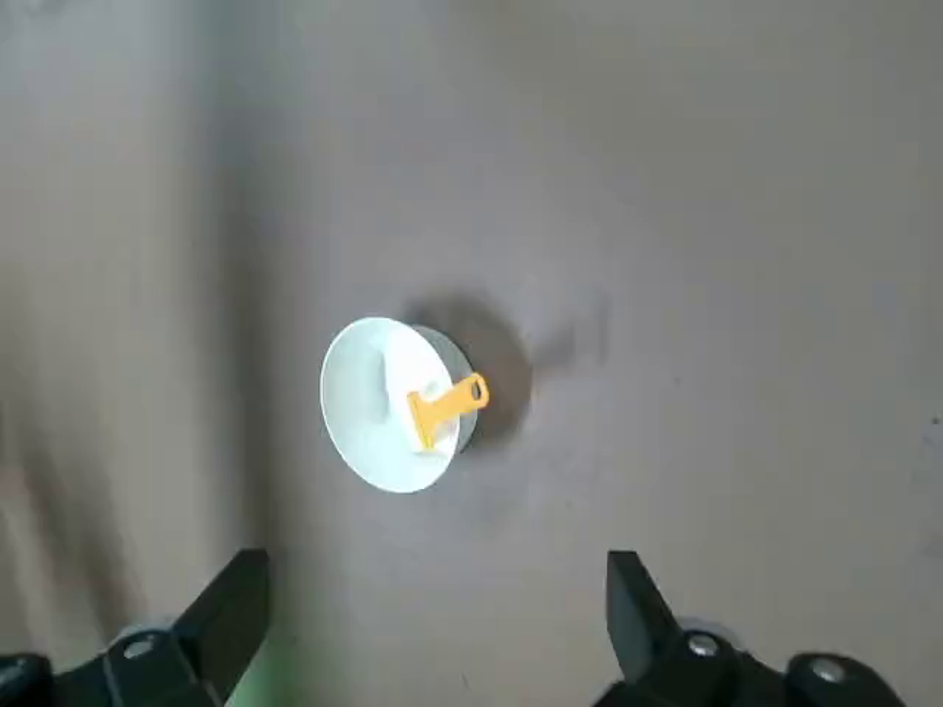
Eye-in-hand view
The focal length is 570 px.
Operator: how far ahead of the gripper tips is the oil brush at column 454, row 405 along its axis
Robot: 0.184 meters.
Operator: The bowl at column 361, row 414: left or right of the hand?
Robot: Left.
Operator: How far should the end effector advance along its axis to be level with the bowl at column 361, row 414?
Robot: 0.267 meters.
